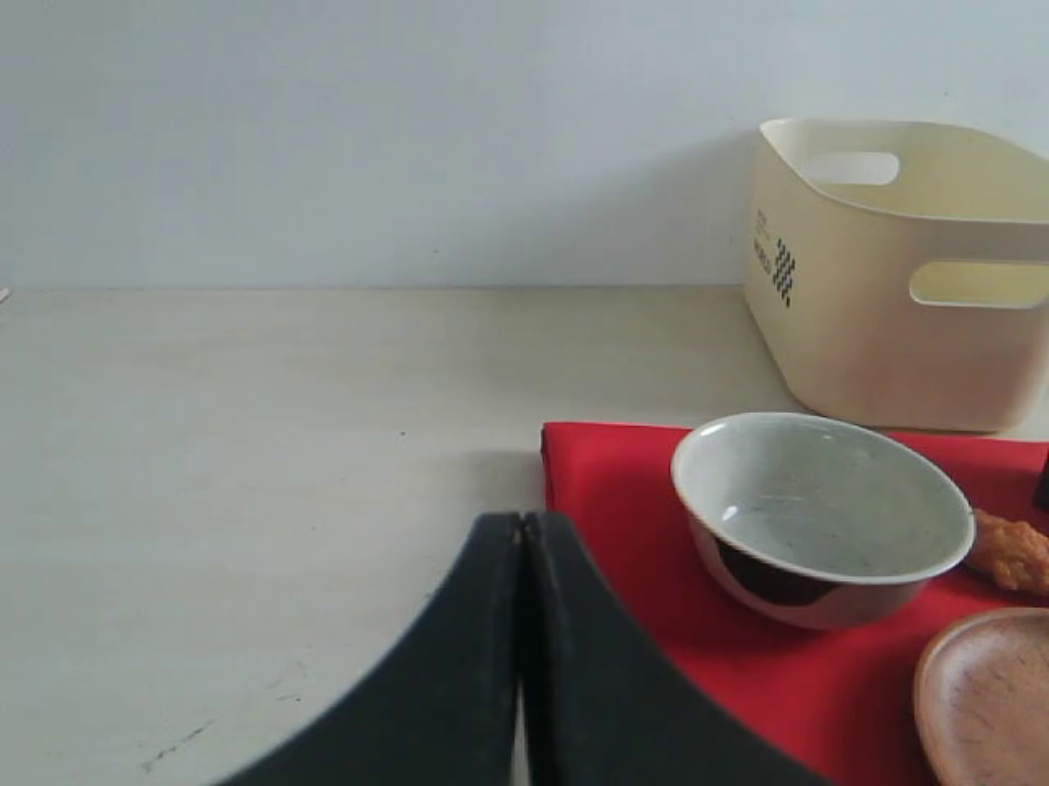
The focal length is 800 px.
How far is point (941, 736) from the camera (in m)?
0.291
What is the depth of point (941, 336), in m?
0.464
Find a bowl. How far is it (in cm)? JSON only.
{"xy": [818, 513], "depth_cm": 39.2}
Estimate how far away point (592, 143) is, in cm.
61.3
